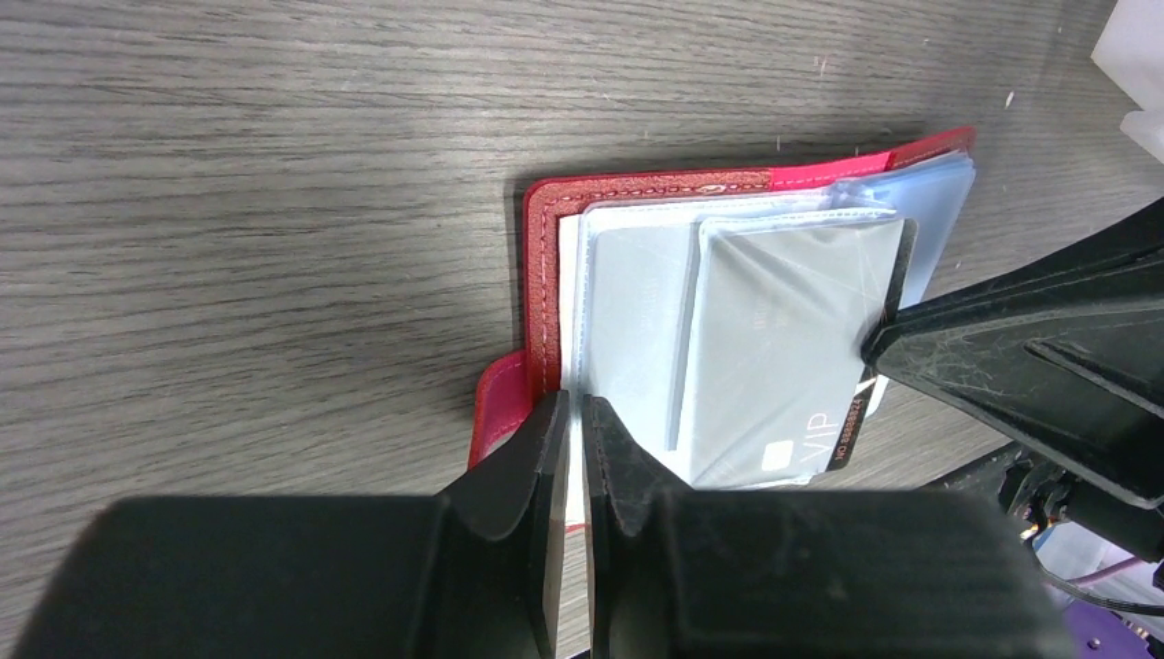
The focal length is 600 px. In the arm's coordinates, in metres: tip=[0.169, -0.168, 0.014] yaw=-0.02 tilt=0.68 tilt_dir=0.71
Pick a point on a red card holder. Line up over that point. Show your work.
Red card holder: at (523, 374)
Going straight down, the gripper lands at: (556, 392)
Gap right in the image ≈ -0.010 m
Gap up in the image ≈ 0.010 m
Image right, in the arm's axes = (cos(yaw), sin(yaw)) = (cos(-0.02), sin(-0.02)) = (1.000, -0.020)
Image up, in the arm's axes = (-sin(yaw), cos(yaw)) = (0.020, 1.000)
Move = gap right × image right + gap up × image up = -0.010 × (1.000, -0.020) + 0.010 × (0.020, 1.000) = (-0.010, 0.010) m
New position = tip + move = (0.169, -0.168) + (-0.010, 0.010) = (0.159, -0.158) m
Length of the move = √((-0.010)² + 0.010²) = 0.014 m
Already lined up (within 0.02 m)? 0.014 < 0.02, so yes
